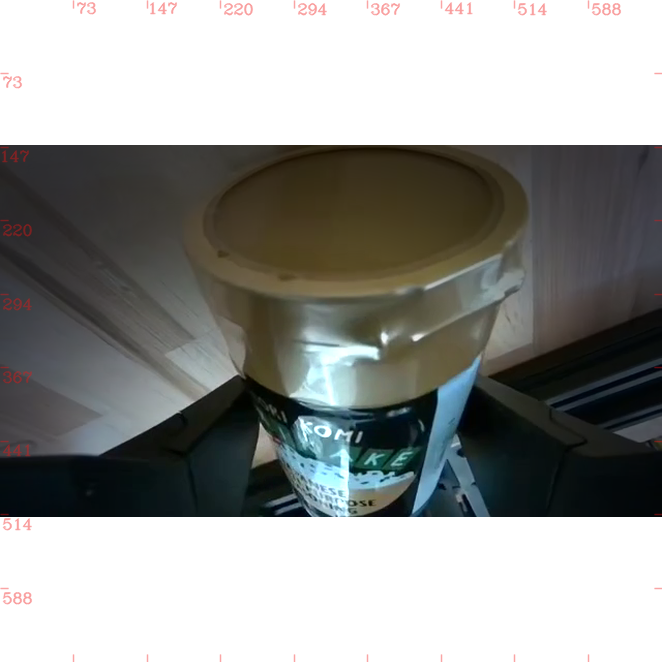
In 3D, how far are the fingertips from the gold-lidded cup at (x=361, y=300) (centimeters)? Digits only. 6.6
